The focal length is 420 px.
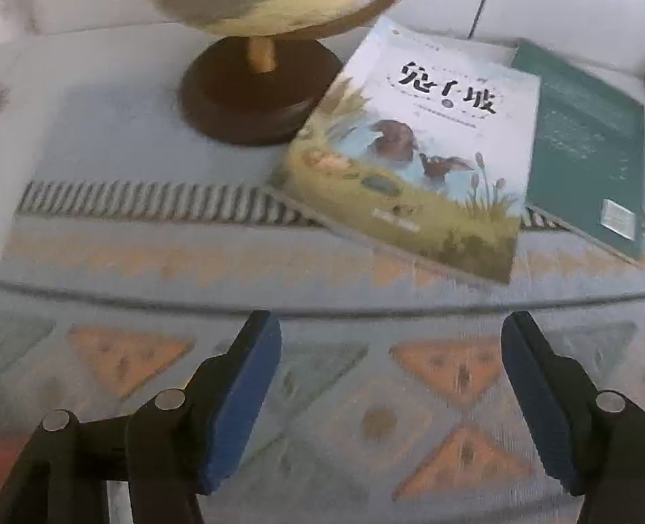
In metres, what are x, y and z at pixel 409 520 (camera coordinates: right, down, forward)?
(0.040, 0.140, 0.190)

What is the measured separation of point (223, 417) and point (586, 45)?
48.9cm

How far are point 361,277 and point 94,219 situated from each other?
0.186 m

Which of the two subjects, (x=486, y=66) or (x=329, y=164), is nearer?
(x=329, y=164)

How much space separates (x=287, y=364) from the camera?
22.6 centimetres

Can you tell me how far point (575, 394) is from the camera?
2.91 inches

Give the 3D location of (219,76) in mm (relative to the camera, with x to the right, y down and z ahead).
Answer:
(-84, -139, 293)

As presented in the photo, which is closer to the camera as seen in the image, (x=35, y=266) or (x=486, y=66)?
(x=35, y=266)

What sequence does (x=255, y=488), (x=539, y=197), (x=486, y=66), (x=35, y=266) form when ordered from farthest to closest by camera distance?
(x=486, y=66), (x=539, y=197), (x=35, y=266), (x=255, y=488)

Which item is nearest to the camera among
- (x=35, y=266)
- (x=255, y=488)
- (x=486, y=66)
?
(x=255, y=488)

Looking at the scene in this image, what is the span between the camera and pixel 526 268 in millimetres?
254

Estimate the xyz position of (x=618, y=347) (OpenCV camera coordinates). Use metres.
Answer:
(0.198, 0.066, 0.228)

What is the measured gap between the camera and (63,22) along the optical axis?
33.7 cm

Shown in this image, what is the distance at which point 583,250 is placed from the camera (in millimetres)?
261

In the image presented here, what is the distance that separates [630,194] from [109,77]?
1.557ft

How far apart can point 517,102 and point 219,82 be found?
0.248 m

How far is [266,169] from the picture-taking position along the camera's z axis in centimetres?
27.9

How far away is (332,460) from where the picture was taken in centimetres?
20.4

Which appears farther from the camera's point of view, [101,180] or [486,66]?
[486,66]

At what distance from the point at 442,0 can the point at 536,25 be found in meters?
0.109

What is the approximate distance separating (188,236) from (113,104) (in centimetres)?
15.3

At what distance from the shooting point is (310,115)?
277 mm

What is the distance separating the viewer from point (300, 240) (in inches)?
10.16
